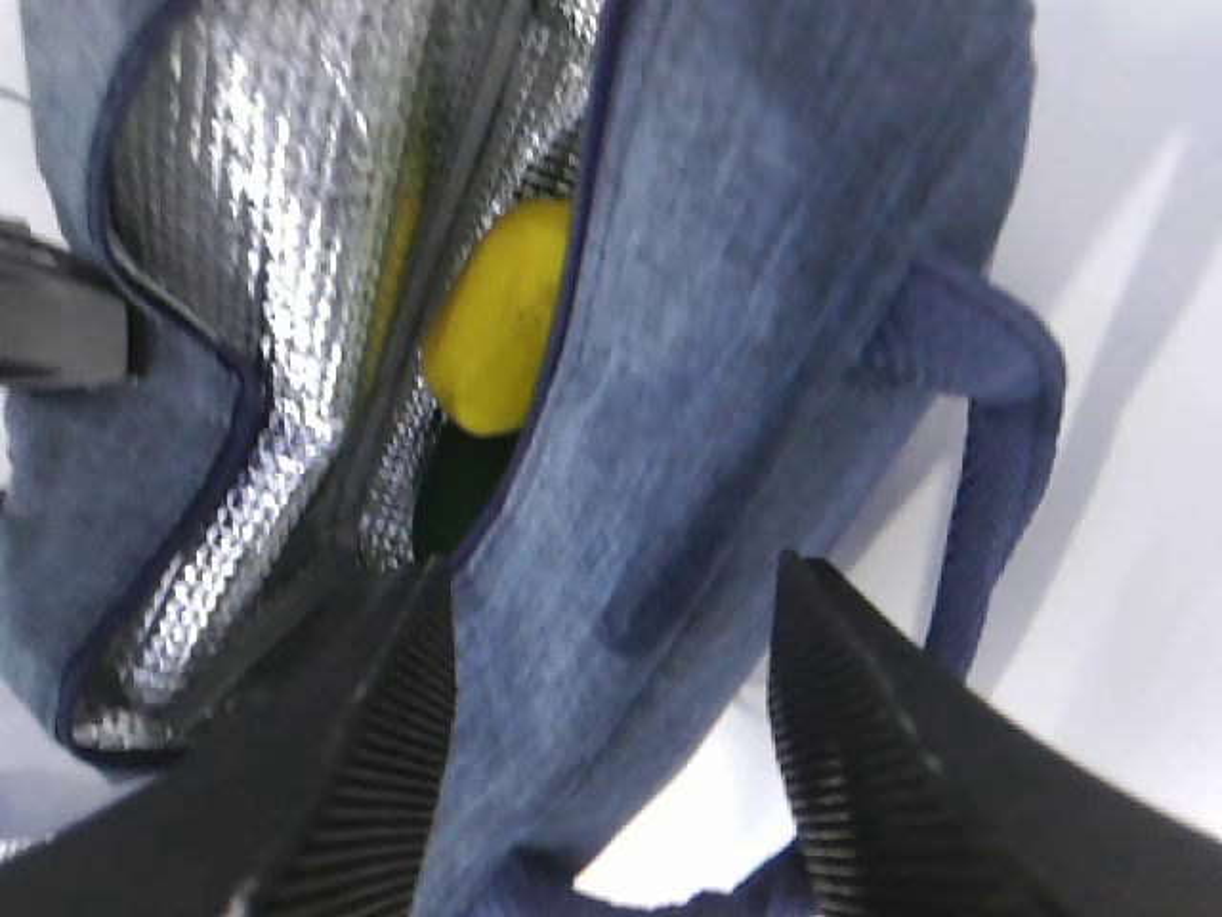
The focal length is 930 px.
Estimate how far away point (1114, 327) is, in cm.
22.0
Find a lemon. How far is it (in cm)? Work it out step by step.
Location: (485, 344)
Opposite edges: (464, 428), (519, 206)
Size in the image = sqrt((519 - 464)^2 + (428 - 206)^2) = 229 px
Real size: about 6.3 cm
Distance = focal length * real size / size in the image = 930 * 6.3 / 229 = 25.6 cm
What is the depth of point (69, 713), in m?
0.212
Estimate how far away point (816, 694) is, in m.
0.099
